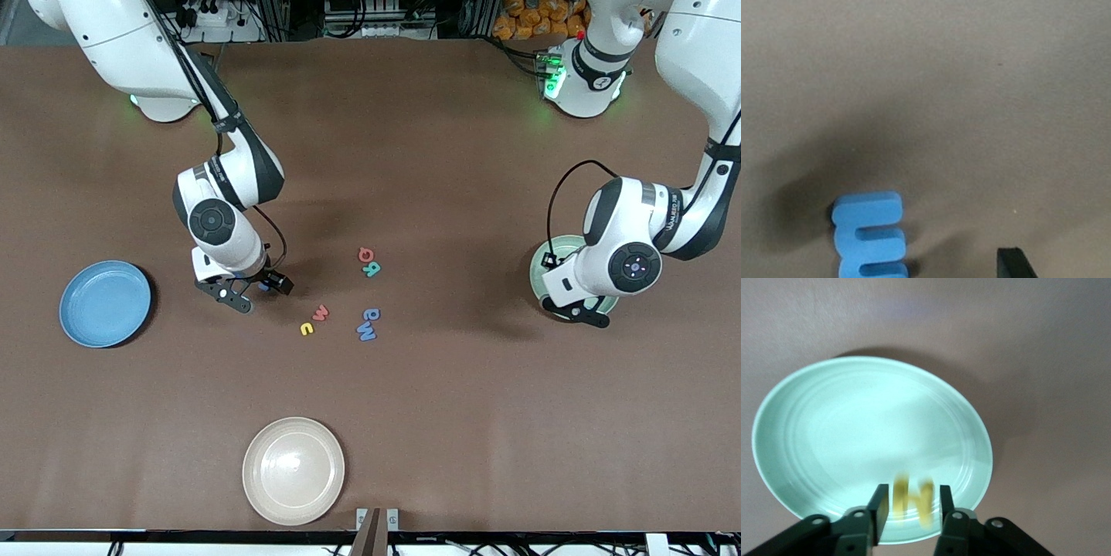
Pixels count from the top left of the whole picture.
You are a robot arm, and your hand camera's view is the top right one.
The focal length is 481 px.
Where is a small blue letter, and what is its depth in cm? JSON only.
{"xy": [870, 246], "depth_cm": 16.3}
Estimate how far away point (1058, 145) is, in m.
0.167
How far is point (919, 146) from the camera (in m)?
0.166
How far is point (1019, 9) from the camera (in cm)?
15.8
